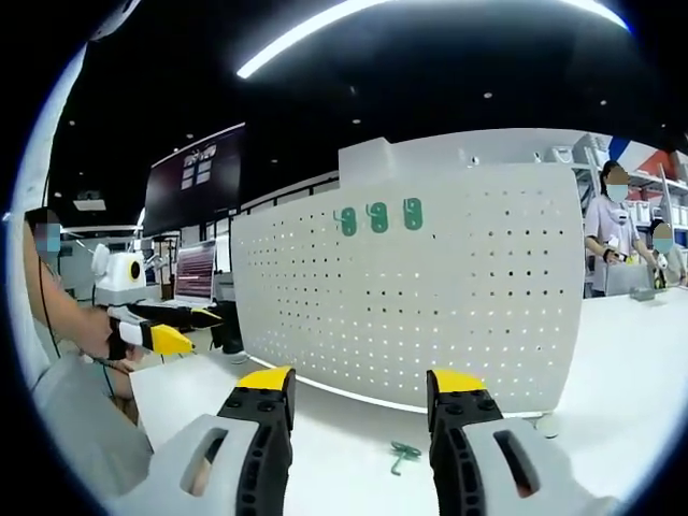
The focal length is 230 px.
Q1. Give me the range from the camera to the white pegboard mounting plate at (430, 290). Tell me briefly.
A1. From the lens, the white pegboard mounting plate at (430, 290) is about 0.298 m away.

Q2. What distance is the surface at (309, 216) from the camera at? Tell me briefly.
A2. The surface at (309, 216) is at a depth of 0.393 m.

Q3. For this image, determine the depth of the loose green hook at (403, 453). Tell me briefly.
A3. The range from the camera to the loose green hook at (403, 453) is 0.216 m.

Q4. Tell me the distance between the loose green hook at (403, 453) and the monitor at (191, 274). Tell me briefly.
A4. distance from the loose green hook at (403, 453) to the monitor at (191, 274) is roughly 0.937 m

Q5. What is the range offset of the surface at (529, 134) behind the surface at (382, 340)? Tell me briefly.
A5. In this image, the surface at (529, 134) is behind the surface at (382, 340) by roughly 1.510 m.

Q6. From the camera's viewpoint, is the surface at (446, 141) closer in than the monitor at (191, 274)? (yes/no)
A6. no

